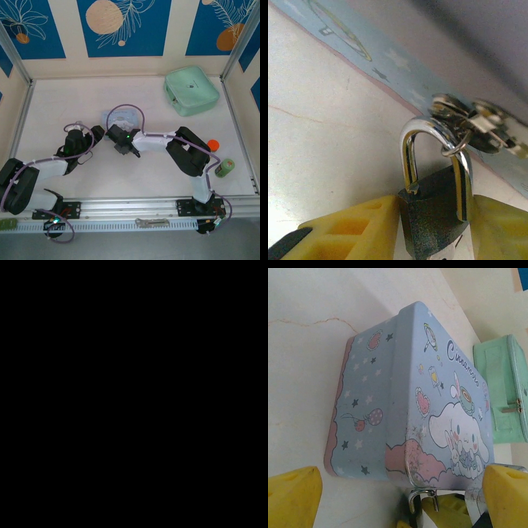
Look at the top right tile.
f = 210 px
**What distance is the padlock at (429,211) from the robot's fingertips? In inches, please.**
0.8 inches from the fingertips.

